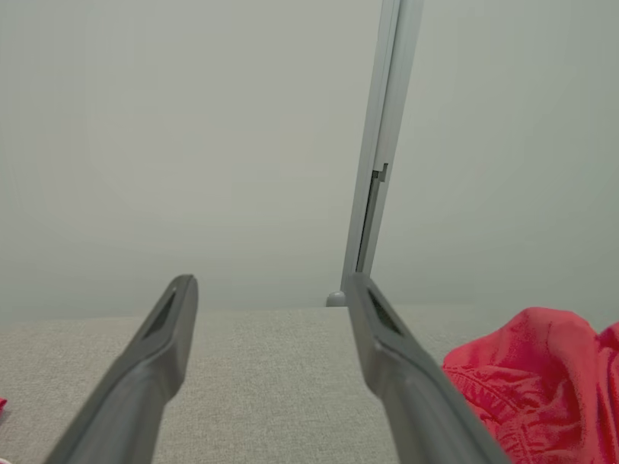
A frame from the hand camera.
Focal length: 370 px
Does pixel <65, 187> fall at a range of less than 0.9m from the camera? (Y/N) Y
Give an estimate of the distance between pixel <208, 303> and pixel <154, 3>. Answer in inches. 18.8in
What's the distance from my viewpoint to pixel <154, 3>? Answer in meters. 0.488m
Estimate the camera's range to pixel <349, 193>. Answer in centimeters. 68.3cm
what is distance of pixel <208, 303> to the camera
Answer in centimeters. 67.1cm
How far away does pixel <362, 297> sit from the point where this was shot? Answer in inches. 3.7in
